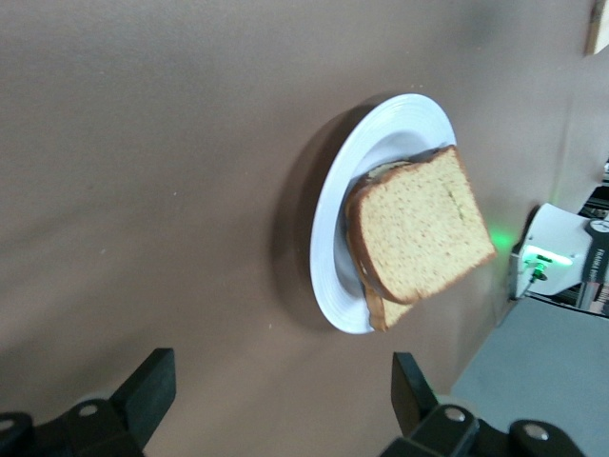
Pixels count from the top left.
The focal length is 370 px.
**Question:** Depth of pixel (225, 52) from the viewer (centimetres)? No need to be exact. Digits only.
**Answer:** 22

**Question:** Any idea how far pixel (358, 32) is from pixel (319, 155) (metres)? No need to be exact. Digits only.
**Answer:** 0.10

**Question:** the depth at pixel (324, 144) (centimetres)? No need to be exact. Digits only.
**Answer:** 29

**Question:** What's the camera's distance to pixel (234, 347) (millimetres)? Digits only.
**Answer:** 286

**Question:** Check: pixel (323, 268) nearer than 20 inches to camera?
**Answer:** yes

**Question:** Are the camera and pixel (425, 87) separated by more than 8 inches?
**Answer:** yes

